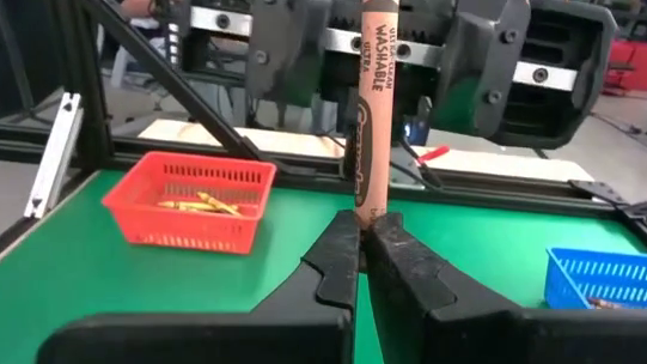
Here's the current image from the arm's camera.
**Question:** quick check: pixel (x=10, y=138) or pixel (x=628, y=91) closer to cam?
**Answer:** pixel (x=10, y=138)

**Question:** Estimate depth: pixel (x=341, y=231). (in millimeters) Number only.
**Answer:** 91

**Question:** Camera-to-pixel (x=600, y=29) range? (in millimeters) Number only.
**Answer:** 156

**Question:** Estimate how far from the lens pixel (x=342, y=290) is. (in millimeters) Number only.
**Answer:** 64

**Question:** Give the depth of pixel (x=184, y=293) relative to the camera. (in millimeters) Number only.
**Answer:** 361

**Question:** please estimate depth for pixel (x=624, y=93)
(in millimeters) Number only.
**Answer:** 4239

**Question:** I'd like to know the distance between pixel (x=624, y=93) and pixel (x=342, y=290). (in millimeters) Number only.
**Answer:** 5480

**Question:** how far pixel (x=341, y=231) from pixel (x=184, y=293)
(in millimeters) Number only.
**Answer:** 313

